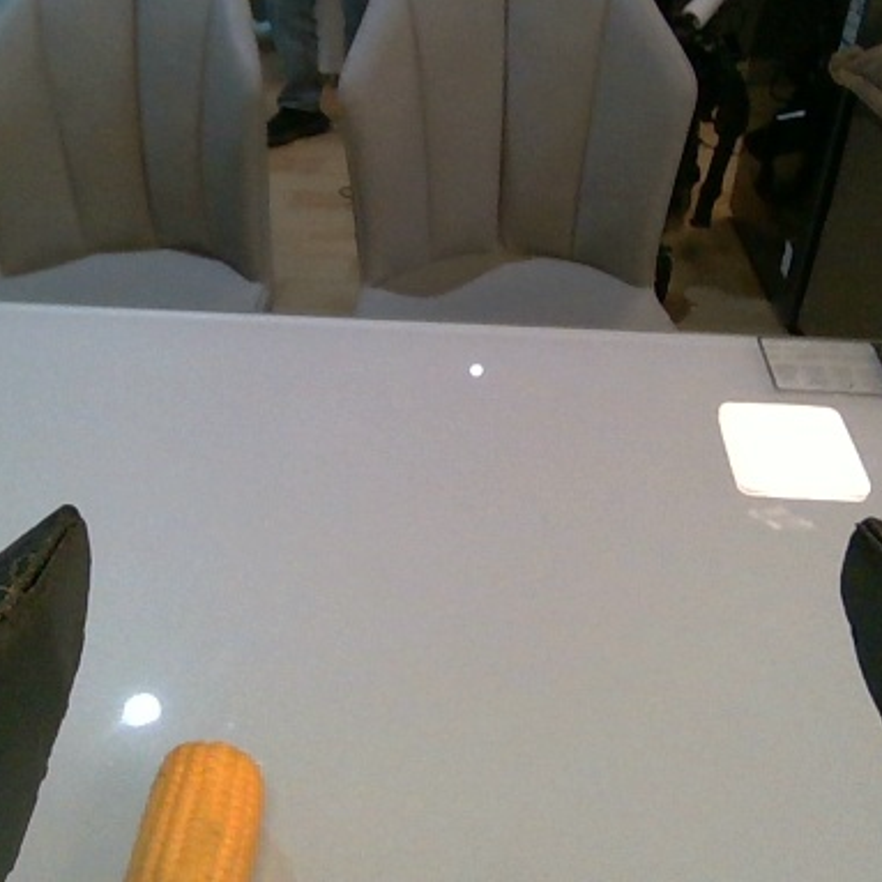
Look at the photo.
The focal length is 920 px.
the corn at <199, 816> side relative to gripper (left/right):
left
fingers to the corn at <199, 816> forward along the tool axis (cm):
14.8
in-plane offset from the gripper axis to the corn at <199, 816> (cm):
8.6 to the left, then 28.3 down
